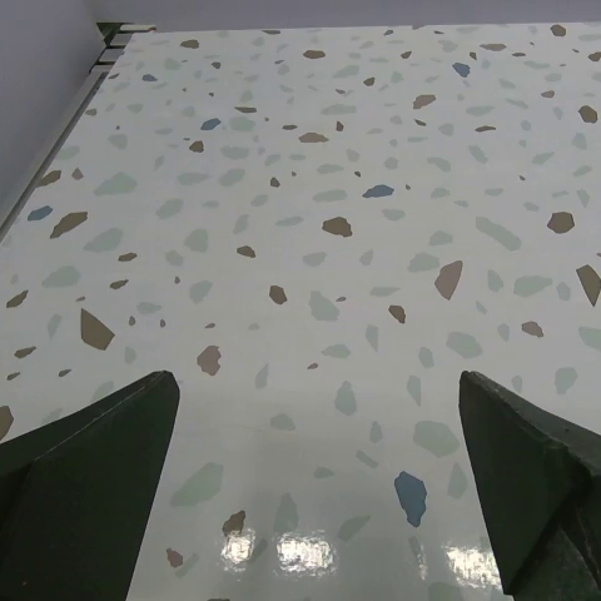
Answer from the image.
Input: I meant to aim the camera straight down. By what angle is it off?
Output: about 37°
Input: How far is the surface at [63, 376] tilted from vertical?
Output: about 90°
